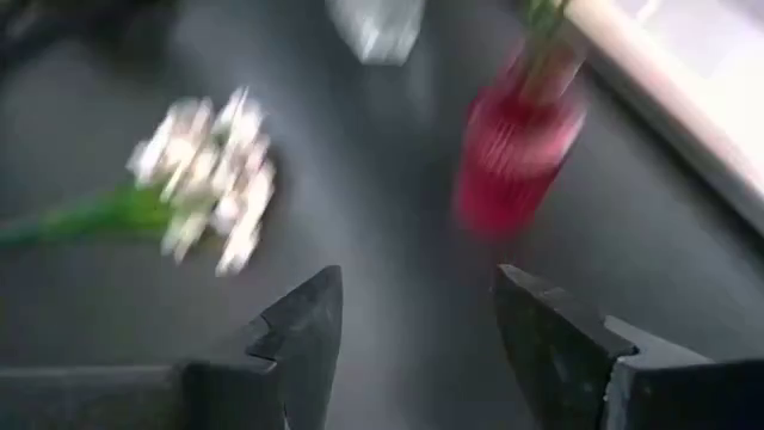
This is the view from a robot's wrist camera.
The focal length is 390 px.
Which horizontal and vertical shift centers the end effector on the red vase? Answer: Right by 5.6 centimeters, then up by 3.4 centimeters.
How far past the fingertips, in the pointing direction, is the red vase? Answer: 9.6 centimeters.
